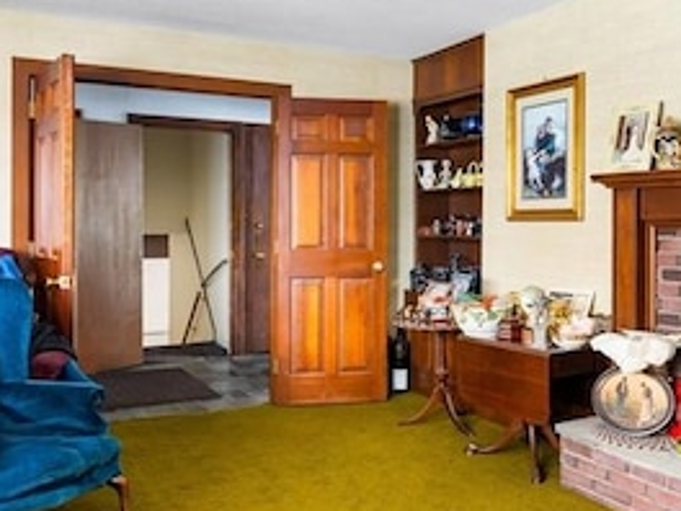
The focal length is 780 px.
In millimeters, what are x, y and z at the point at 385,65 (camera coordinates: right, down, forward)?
(342, -1383, 5570)

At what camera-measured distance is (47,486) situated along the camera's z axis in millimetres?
2792

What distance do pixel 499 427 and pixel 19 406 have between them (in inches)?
101

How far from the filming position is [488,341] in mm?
3853

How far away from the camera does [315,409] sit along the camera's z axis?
16.3 feet

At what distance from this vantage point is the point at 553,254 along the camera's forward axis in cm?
424

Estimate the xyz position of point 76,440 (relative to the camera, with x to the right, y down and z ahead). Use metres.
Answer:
(-0.96, 0.67, 2.99)

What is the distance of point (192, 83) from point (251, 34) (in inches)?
19.2

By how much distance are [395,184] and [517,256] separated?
145cm

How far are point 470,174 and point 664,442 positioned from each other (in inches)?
92.7

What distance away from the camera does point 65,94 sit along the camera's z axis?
3.85 meters

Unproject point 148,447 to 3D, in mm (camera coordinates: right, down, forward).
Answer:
(-984, 995, 4198)

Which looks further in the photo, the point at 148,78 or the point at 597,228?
the point at 148,78

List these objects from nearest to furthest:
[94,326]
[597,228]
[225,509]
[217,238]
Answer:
[225,509] < [597,228] < [94,326] < [217,238]

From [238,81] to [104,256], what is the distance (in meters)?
2.00

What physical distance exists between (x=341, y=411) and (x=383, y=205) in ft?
4.40

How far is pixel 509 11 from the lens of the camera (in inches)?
170

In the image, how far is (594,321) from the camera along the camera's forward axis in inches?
145

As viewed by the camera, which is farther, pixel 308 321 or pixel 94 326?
pixel 94 326

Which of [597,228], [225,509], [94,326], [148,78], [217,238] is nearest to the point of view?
[225,509]

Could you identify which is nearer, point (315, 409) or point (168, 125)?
point (315, 409)

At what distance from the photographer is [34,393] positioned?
3.23 meters

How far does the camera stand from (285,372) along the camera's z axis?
16.6 ft
